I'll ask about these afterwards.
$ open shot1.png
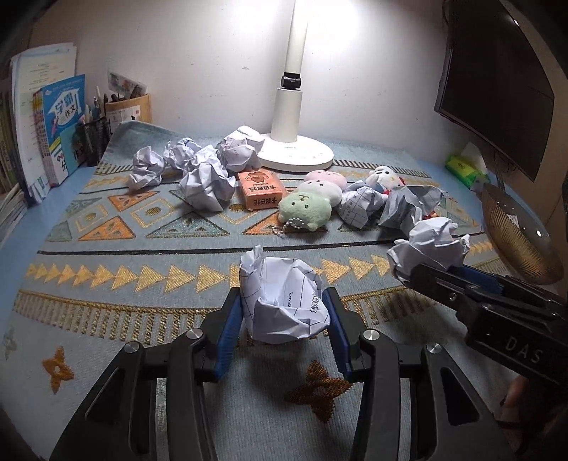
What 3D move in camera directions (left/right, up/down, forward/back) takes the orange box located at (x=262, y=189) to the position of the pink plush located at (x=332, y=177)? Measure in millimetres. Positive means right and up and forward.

[80, 21, 19]

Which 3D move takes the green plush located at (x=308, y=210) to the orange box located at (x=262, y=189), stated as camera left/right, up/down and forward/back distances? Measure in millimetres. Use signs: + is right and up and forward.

[-45, 26, 31]

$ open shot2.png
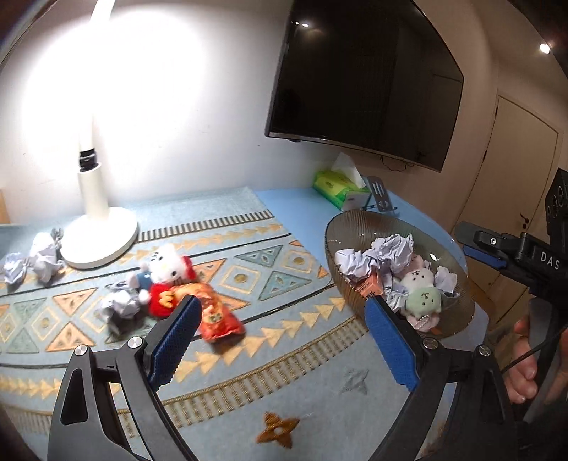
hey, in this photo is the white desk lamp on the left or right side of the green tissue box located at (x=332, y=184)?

left

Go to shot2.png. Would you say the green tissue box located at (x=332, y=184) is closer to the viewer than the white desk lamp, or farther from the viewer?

farther

